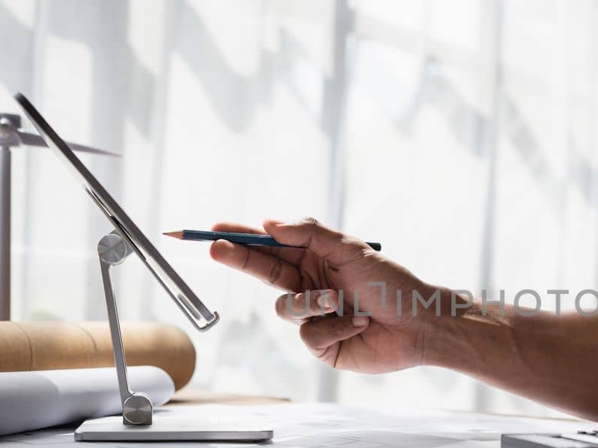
For my depth test, please say which of the metal stand at (139,400) and the surface at (590,361) is the farther object. Answer in a sentence.
As for the metal stand at (139,400) and the surface at (590,361), the farther away is the surface at (590,361).
What distance is the pencil from the camera at? Round it. Tell me briefly.
The pencil appears at a camera distance of 35 in.
Is the surface at (71,278) in excess of 30 in from the lens? Yes or no?
yes
In terms of depth, which comes first from the camera: the surface at (6,343) or the surface at (59,278)? Answer in a sentence.
Depth-wise, of the surface at (6,343) and the surface at (59,278), the nearer is the surface at (6,343).
How far is the pencil at (241,238) located from the surface at (71,278)? Round it. Answer in a sentence.
The pencil at (241,238) and the surface at (71,278) are 23 in apart.
